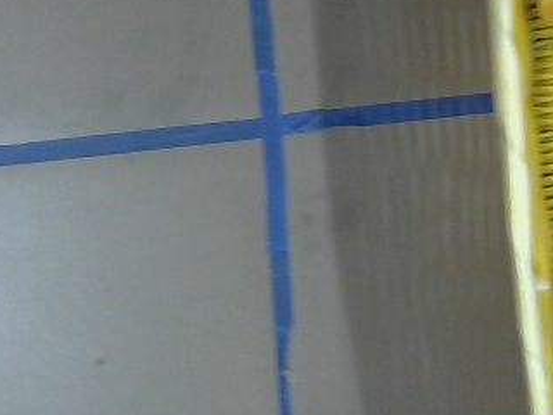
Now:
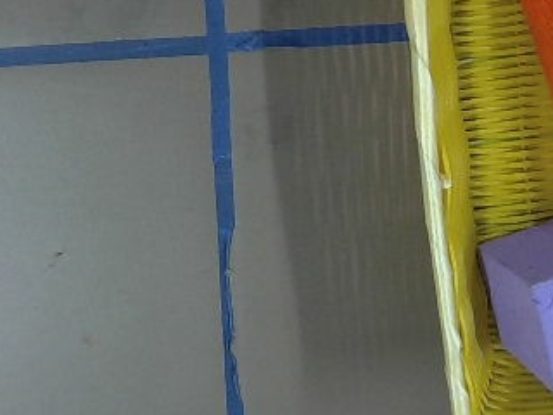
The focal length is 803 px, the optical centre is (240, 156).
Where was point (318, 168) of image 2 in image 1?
[386, 256]
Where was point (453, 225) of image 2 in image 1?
[550, 329]
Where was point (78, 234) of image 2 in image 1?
[123, 339]
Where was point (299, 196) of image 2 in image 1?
[366, 286]
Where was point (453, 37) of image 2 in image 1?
[534, 108]
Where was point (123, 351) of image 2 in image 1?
out of view
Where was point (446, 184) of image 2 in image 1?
[544, 287]
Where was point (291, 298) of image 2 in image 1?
[358, 395]
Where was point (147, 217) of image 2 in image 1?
[199, 317]
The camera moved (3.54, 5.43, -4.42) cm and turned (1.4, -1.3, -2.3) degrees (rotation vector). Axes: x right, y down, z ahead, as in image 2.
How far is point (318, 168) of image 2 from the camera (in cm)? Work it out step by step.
In image 1: (386, 256)
Lens distortion: small
With the camera's turn undone = (386, 256) rotated by (-1.4, 1.3, 2.3) degrees = (401, 283)
Shift in y = 283 - 168 = 115 px
Pixels from centre = 283 - 156 = 127 px
Depth = (focal length * move down - pixels from centre * move ahead) / shift = (803 * 5.43 - 127 * (-4.42)) / 115 = (4360.29 - (-561.34)) / 115 = 4921.63 / 115 = 42.8 cm
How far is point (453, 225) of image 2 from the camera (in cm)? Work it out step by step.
In image 1: (550, 329)
Lens distortion: small
With the camera's turn undone = (550, 329) rotated by (-1.4, 1.3, 2.3) degrees = (565, 364)
Shift in y = 364 - 225 = 139 px
Pixels from centre = 364 - 156 = 208 px
Depth = (focal length * move down - pixels from centre * move ahead) / shift = (803 * 5.43 - 208 * (-4.42)) / 139 = (4360.29 - (-919.36)) / 139 = 5279.65 / 139 = 38.0 cm
